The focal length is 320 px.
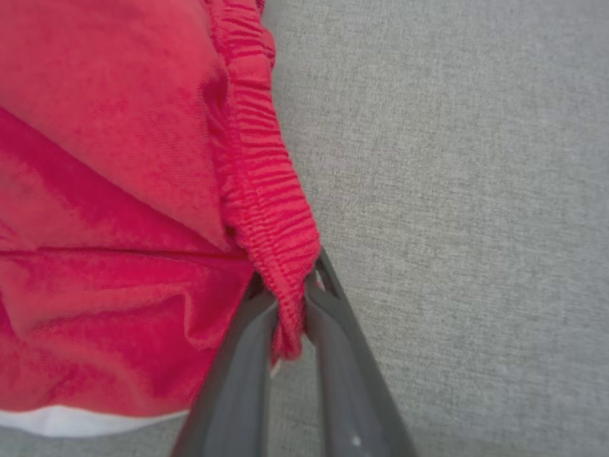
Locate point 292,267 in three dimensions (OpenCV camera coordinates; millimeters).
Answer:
(-3, 10, 85)

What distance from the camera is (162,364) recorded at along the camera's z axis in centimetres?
9.7

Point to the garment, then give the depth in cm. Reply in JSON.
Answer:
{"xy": [63, 222], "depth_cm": 8.9}

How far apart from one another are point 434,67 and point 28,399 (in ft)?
0.703

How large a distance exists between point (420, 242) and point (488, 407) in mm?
59

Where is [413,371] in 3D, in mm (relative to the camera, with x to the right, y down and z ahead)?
(37, 48, 110)

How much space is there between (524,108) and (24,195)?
199mm

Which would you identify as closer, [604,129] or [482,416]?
[482,416]

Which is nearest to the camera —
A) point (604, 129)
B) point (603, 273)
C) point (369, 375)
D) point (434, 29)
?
point (369, 375)

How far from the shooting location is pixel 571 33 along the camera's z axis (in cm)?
17.3

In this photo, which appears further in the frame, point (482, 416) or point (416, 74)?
point (416, 74)

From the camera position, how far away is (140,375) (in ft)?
0.315

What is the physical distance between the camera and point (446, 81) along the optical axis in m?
0.154

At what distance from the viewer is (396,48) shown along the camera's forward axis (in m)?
0.162

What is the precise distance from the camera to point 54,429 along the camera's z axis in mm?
100

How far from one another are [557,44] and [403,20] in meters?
0.081

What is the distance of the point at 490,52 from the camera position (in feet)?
0.535

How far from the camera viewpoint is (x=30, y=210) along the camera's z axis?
87 millimetres
